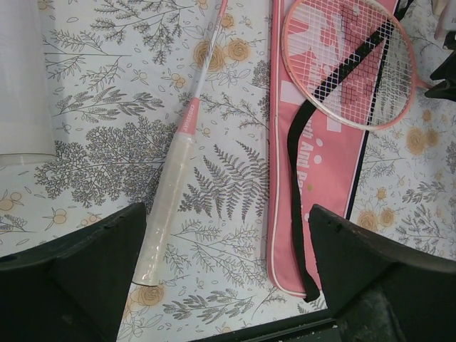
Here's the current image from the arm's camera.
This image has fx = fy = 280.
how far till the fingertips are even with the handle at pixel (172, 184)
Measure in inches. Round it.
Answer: Estimated 4 in.
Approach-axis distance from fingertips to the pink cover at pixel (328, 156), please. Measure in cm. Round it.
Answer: 18 cm.
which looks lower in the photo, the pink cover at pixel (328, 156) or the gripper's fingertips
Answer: In the photo, the gripper's fingertips appear lower than the pink cover at pixel (328, 156).
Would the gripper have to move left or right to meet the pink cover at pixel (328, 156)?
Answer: Right!
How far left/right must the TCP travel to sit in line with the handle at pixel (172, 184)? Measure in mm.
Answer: Approximately 59 mm to the left.
